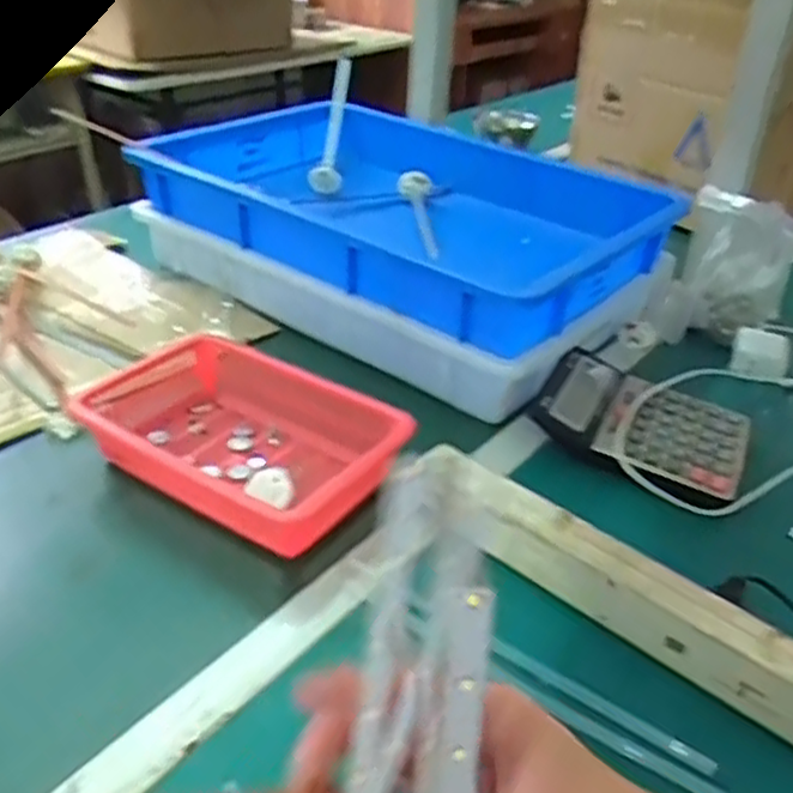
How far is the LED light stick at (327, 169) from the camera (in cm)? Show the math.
Opposite edges: (339, 58), (327, 195)
Real size: about 20.3 cm
Size in the image = sqrt((339 - 327)^2 + (195 - 58)^2) = 138 px
Focal length: about 810 px
Distance from the camera = focal length * real size / size in the image = 810 * 20.3 / 138 = 119.2 cm
